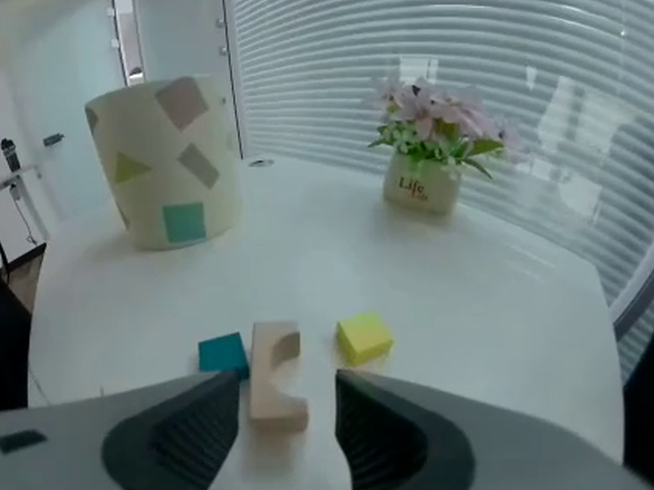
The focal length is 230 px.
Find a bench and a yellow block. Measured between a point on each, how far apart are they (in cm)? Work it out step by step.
Bench: at (504, 314), depth ≈ 17.2 cm
Yellow block: at (364, 339), depth ≈ 15.3 cm
Difference in the image plane ≈ 14.6 cm
Depth difference = 17.2 - 15.3 = 1.9 cm
Straight-line distance = √(difference in the image plane² + depth difference²) = √(14.6² + 1.9²) = 14.7 cm
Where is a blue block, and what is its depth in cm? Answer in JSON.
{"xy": [223, 354], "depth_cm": 14.2}
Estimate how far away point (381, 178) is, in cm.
45.5
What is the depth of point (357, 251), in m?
0.258
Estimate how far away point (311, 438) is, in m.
0.117
